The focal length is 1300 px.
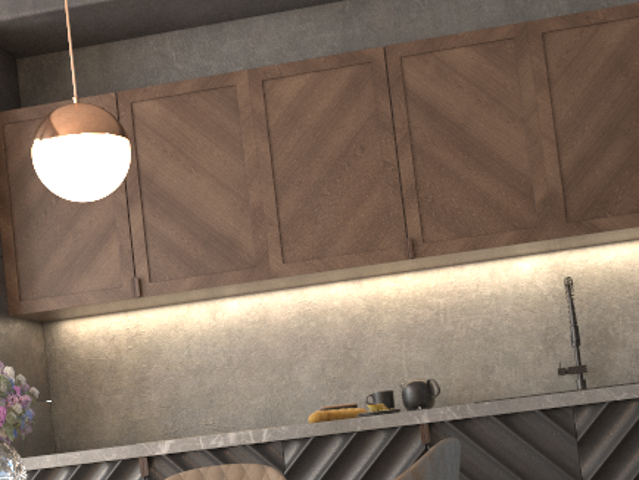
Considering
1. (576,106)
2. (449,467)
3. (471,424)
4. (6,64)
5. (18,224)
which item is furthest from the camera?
(6,64)

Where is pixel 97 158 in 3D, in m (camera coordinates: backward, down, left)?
(-3.12, -0.19, 0.53)

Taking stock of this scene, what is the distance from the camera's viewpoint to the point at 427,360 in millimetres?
5415

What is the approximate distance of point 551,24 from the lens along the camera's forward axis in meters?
5.16

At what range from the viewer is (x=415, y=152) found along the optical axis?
5.20 meters

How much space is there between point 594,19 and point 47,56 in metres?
2.42

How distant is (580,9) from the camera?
18.0ft

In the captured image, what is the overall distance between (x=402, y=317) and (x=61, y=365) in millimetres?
1530

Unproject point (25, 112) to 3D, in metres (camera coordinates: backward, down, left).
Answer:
(-5.53, -0.53, 1.23)

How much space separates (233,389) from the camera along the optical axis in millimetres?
5556

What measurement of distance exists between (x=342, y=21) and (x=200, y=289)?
1.34 metres

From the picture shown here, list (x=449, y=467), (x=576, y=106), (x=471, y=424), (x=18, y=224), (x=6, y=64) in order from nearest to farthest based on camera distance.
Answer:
(x=449, y=467), (x=471, y=424), (x=576, y=106), (x=18, y=224), (x=6, y=64)

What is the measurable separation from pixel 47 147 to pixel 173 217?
2.24 m

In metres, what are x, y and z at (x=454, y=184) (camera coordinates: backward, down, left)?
(-5.15, -0.21, -0.53)

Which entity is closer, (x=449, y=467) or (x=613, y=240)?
(x=449, y=467)

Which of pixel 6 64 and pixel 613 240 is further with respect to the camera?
pixel 6 64

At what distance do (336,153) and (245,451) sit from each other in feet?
4.09

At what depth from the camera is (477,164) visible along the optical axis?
514 cm

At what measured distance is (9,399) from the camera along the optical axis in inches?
123

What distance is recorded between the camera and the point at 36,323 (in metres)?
5.69

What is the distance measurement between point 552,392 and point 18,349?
224cm

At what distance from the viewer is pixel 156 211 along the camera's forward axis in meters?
5.37

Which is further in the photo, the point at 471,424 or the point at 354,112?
the point at 354,112
